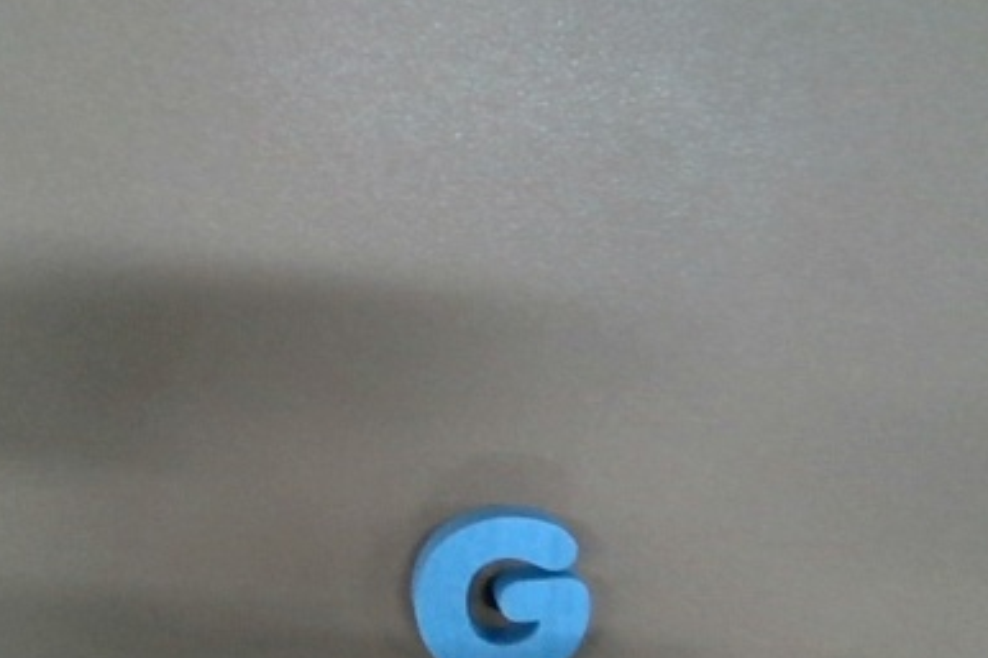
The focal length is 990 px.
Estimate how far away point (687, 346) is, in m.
0.18
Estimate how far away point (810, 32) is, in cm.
17.1
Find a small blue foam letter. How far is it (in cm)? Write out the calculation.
Position in the image: (515, 546)
Endpoints: (413, 595), (589, 595)
Apparent span = 589 − 413 = 176 px
True span ≈ 3.1 cm
Depth = focal length × true span / apparent span = 990 × 3.1 / 176 = 17.4 cm
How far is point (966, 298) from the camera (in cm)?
18.2
